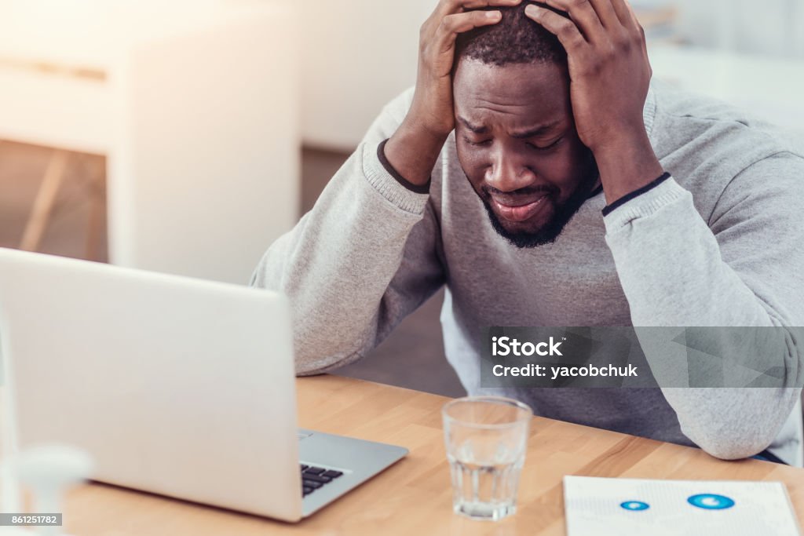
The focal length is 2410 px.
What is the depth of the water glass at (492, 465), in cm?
221.5
